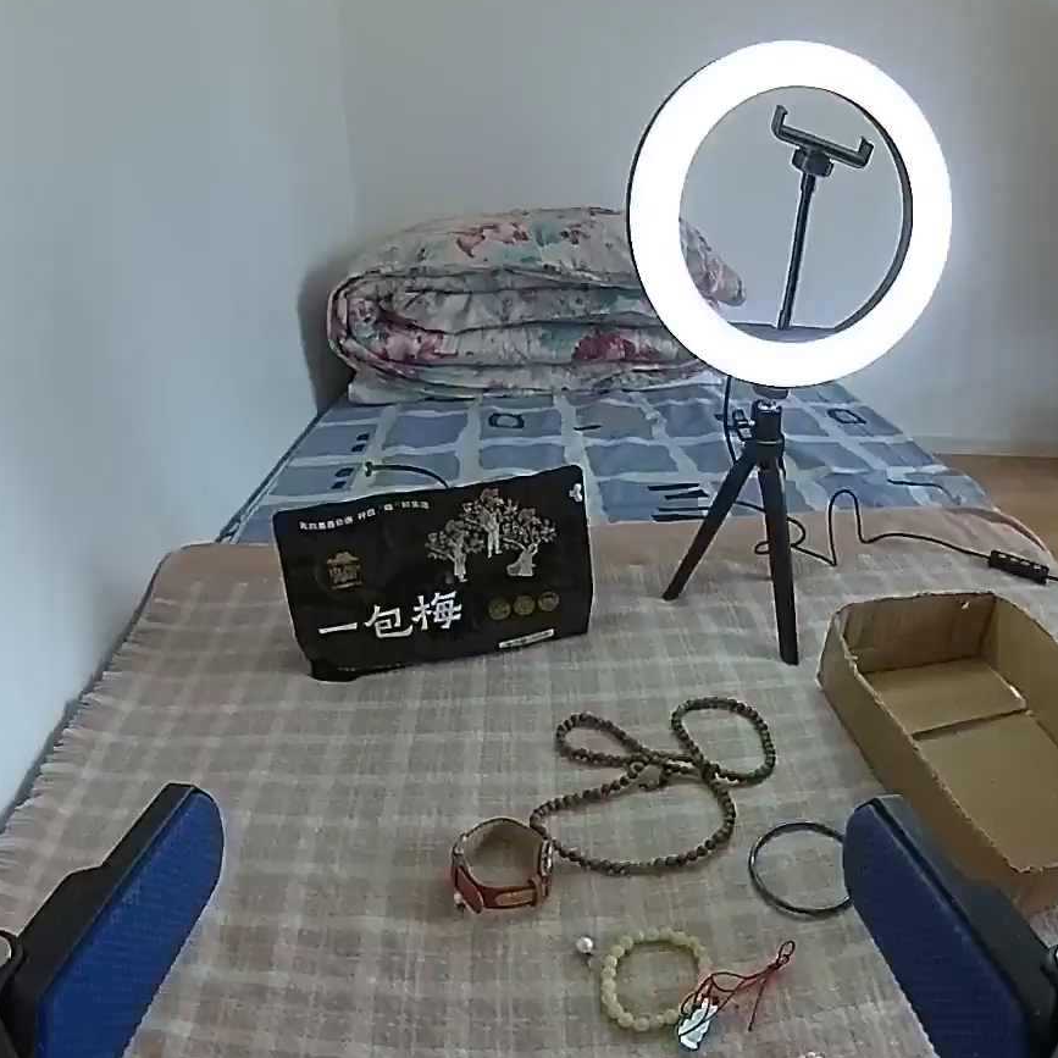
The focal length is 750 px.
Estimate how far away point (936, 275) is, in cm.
48.3
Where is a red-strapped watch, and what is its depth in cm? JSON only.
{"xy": [505, 865], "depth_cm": 41.4}
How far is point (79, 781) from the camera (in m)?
0.47
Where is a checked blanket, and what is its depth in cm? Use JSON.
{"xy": [304, 1046], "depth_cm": 31.1}
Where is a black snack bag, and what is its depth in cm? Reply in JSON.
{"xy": [438, 572], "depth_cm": 57.4}
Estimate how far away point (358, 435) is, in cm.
120.8
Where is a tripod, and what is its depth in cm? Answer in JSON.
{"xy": [769, 459], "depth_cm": 57.0}
